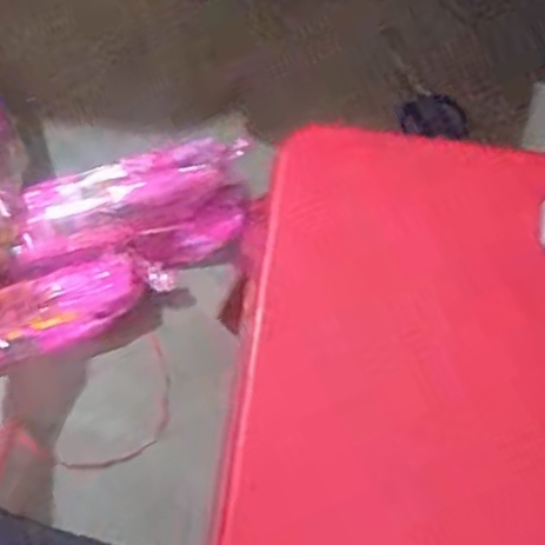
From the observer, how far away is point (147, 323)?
3.005 ft

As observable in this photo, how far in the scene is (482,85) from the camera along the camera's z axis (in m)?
1.04

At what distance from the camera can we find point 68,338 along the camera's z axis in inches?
34.13

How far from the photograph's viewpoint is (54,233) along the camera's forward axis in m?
0.83

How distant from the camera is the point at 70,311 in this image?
0.85 metres

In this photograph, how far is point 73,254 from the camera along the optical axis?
860mm

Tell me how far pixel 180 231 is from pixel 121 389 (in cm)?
19.9

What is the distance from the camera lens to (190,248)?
899 mm

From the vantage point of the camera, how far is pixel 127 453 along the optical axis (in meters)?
0.86

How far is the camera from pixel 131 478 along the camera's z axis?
0.85 metres

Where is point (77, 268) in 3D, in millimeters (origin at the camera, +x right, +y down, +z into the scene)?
(-232, -5, 860)

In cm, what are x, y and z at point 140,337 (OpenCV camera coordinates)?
(-16.5, 7.6, 91.3)

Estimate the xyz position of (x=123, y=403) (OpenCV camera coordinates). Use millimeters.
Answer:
(-179, 150, 886)
